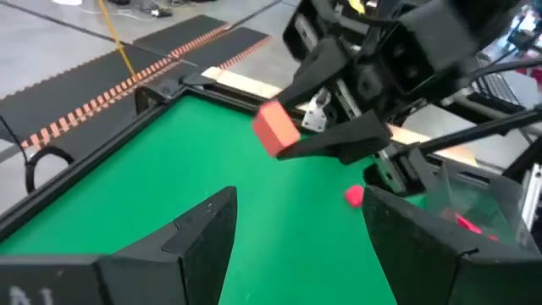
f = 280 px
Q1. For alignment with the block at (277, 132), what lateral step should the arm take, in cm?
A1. left 0.8

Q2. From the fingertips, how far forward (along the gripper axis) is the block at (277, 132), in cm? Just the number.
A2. 8.5

